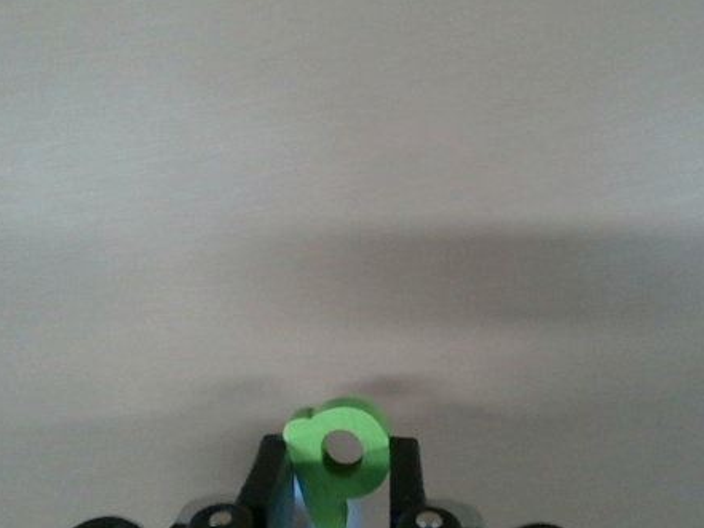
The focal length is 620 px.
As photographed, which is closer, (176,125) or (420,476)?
(420,476)

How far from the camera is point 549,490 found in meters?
0.195

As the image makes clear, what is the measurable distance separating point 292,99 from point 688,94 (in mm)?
122

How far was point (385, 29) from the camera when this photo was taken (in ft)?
0.607

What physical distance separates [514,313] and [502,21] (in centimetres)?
9.0

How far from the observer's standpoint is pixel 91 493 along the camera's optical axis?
19.6 cm

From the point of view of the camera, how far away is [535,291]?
191mm

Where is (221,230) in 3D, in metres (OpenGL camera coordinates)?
(-0.040, 0.010, -0.190)

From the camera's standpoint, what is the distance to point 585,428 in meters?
0.194

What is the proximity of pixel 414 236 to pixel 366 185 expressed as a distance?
2.1cm

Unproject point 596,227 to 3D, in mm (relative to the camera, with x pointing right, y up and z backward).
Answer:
(76, 11, -189)

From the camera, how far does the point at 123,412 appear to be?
194 millimetres

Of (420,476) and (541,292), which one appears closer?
(420,476)

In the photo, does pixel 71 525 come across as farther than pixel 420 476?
Yes

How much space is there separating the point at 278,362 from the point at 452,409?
56mm

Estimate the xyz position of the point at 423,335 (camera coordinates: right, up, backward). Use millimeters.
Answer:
(22, -22, -192)

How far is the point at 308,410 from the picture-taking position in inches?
6.30

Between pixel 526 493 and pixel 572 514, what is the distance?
0.055 feet

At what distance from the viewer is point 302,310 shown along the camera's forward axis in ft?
0.628

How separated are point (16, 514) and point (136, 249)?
9.1 centimetres

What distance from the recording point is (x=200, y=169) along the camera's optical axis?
18.8cm
